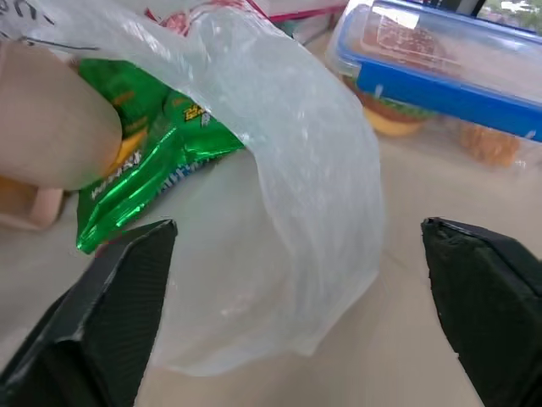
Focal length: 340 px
<question>Where along the depth axis is point (535,125), counting from the camera?
A) 28 centimetres
B) 20 centimetres</question>
<answer>B</answer>
<question>Where along the depth axis is the green foil snack packet at pixel (144,161), counting from the camera?
A) 20 centimetres
B) 43 centimetres</question>
<answer>A</answer>
<question>Where along the depth axis is point (154,270), counting from the camera?
A) 8 centimetres
B) 1 centimetre
C) 2 centimetres
D) 4 centimetres</question>
<answer>A</answer>
<question>Where along the depth axis is point (322,38), counting from the camera?
A) 51 centimetres
B) 76 centimetres
C) 35 centimetres
D) 23 centimetres</question>
<answer>C</answer>
<question>Where along the depth axis is point (471,333), counting from the camera?
A) 7 centimetres
B) 14 centimetres
C) 4 centimetres</question>
<answer>A</answer>
<question>Where along the depth axis is point (187,168), counting from the camera?
A) 37 centimetres
B) 100 centimetres
C) 22 centimetres
D) 61 centimetres</question>
<answer>C</answer>
<question>camera to point (176,204) distance pls
A) 49 centimetres
B) 23 centimetres</question>
<answer>B</answer>
<question>how far between point (471,333) and the green foil snack packet at pixel (144,161)
A) 10 centimetres
B) 18 centimetres</question>
<answer>B</answer>
